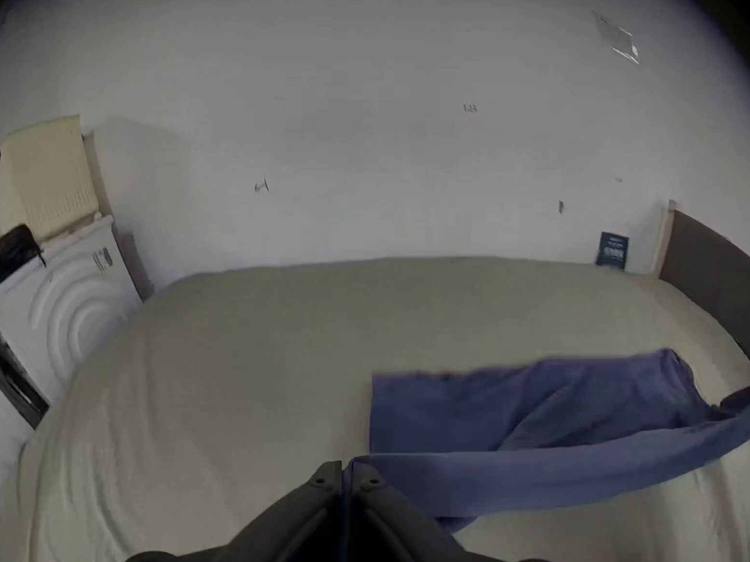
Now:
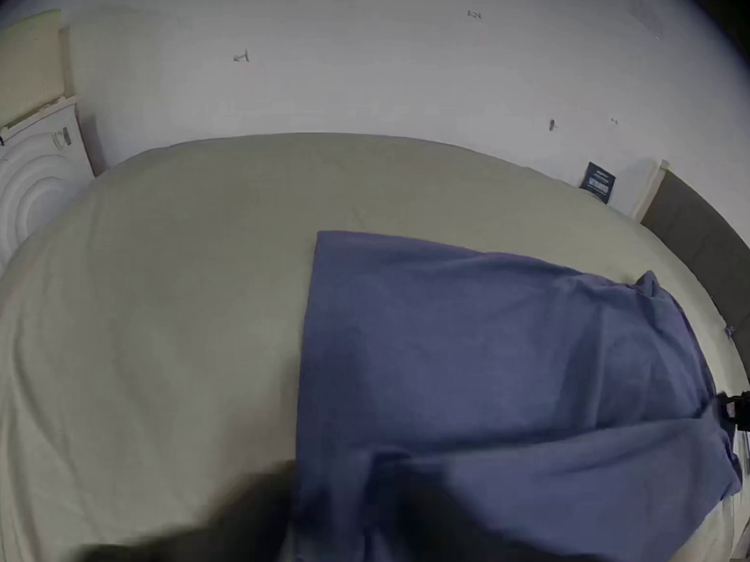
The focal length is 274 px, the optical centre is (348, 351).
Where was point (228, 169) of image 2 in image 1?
[267, 332]
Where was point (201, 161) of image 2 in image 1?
[241, 311]
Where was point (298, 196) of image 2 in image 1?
[333, 384]
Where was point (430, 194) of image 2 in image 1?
[449, 360]
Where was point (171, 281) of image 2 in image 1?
[240, 484]
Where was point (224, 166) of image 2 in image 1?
[263, 325]
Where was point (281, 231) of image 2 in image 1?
[322, 436]
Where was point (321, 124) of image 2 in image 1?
[346, 251]
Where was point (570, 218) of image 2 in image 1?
[586, 331]
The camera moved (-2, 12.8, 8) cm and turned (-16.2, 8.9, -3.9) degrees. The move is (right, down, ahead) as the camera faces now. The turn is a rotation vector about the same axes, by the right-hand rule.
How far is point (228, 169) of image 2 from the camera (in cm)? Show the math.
Same point in image 1: (267, 332)
Lens distortion: too large to triangulate
Estimated depth ≈ 38.6 cm
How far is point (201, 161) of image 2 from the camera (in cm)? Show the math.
Same point in image 1: (241, 311)
Lens distortion: too large to triangulate
Estimated depth ≈ 44.1 cm
